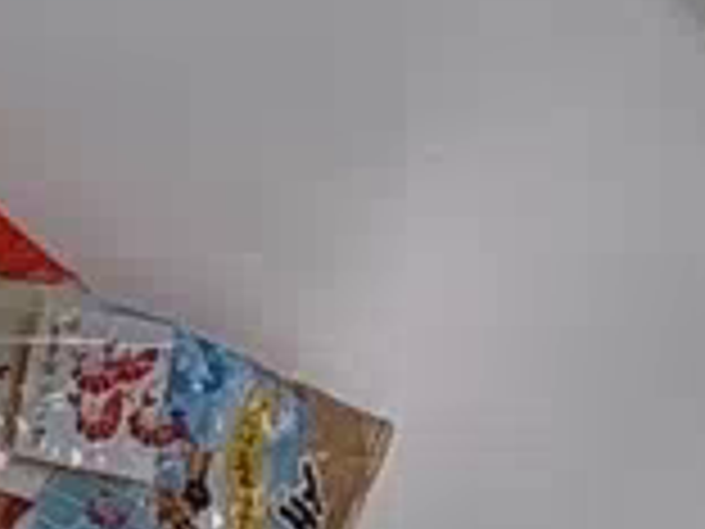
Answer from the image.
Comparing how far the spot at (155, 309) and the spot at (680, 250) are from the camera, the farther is the spot at (680, 250).
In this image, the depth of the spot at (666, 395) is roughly 39.2 cm.
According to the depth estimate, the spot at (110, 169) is 25.6 cm from the camera.
